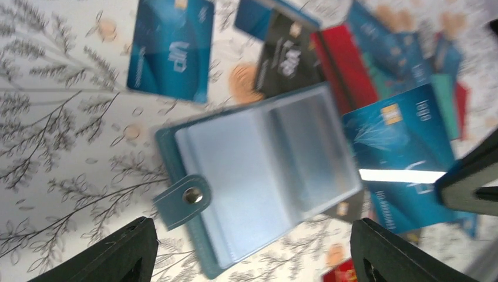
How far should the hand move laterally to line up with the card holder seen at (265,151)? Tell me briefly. Approximately 0.8 cm right.
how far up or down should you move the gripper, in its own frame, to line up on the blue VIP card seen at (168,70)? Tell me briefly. Shift 4.1 cm up.
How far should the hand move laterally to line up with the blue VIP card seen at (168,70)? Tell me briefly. Approximately 6.0 cm left.
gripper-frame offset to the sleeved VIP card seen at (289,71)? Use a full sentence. It's 3.1 cm right, 3.2 cm up and 15.5 cm forward in the gripper's frame.
